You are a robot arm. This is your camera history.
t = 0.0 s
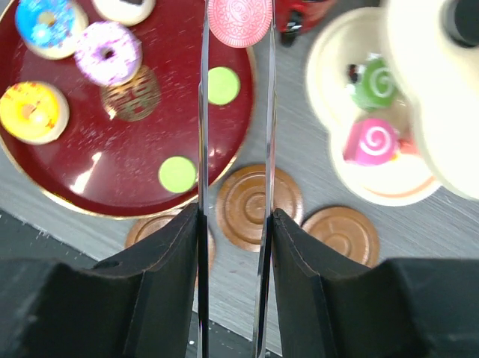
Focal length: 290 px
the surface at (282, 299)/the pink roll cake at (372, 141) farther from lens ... the pink roll cake at (372, 141)
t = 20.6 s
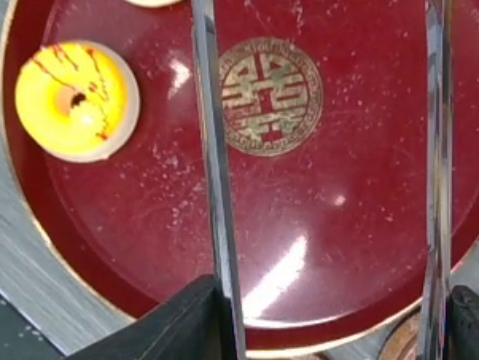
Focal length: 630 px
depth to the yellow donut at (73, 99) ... 14.8 in
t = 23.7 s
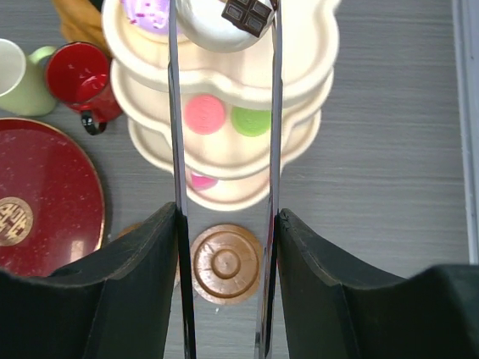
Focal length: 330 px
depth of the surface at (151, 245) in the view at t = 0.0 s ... 3.7 in
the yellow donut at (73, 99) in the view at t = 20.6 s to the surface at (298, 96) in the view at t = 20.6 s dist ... 5.0 in
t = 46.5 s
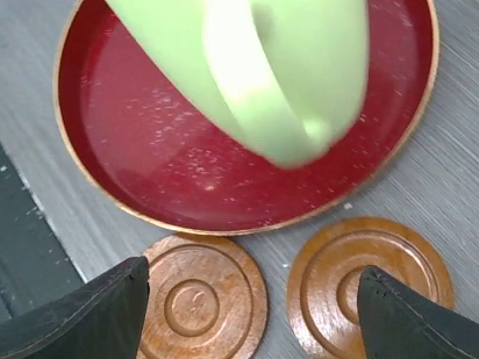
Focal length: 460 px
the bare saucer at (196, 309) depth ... 12.5 in
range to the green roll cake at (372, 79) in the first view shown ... 13.2 in
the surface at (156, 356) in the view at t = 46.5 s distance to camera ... 12.2 in
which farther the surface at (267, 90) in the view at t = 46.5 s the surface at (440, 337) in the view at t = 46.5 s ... the surface at (267, 90) in the view at t = 46.5 s
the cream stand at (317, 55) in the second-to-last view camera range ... 9.9 in
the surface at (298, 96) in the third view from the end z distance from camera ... 14.8 in
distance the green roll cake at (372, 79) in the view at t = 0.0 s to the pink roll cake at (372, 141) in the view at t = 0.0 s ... 2.8 in
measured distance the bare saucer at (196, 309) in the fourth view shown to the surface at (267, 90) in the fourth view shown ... 9.4 in
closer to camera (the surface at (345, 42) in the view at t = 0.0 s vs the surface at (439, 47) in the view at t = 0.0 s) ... the surface at (439, 47) in the view at t = 0.0 s
